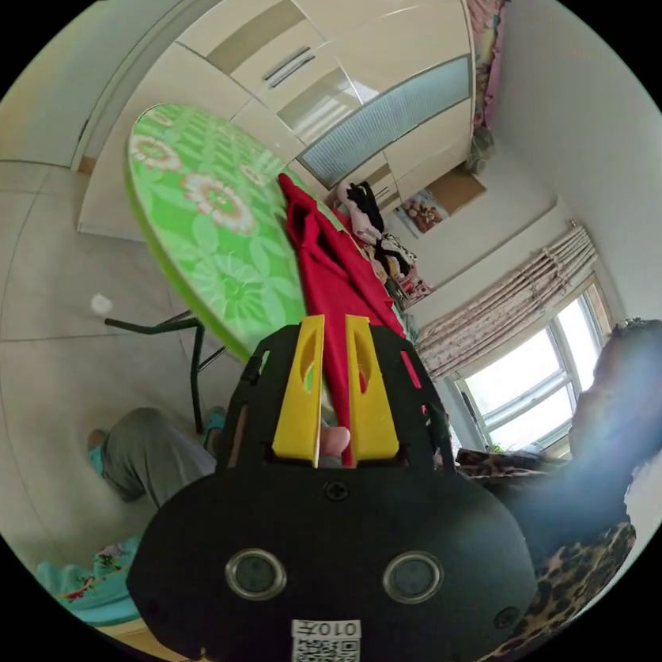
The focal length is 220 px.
Of the spot at pixel [463, 284] and the spot at pixel [256, 295], the camera is closer to the spot at pixel [256, 295].
Between the spot at pixel [402, 212] and the spot at pixel [397, 264], the more distant from the lens is the spot at pixel [402, 212].
In camera coordinates, the spot at pixel [466, 338] has a depth of 2.45 metres.
The spot at pixel [228, 326] sits 0.20 metres from the camera.
The distance between the lens and the spot at pixel [482, 311] is 2.31 metres.
The distance separating the spot at pixel [402, 212] and the spot at pixel [256, 295] is roughly 3.38 metres.
